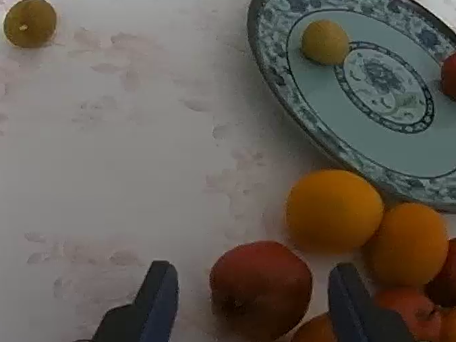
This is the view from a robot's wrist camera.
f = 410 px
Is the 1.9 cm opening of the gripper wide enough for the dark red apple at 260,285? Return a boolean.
False
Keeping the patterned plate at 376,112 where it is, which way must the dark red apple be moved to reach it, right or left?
Right
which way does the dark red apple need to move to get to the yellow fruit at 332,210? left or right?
Right
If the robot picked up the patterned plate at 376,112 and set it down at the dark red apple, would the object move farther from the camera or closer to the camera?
Closer
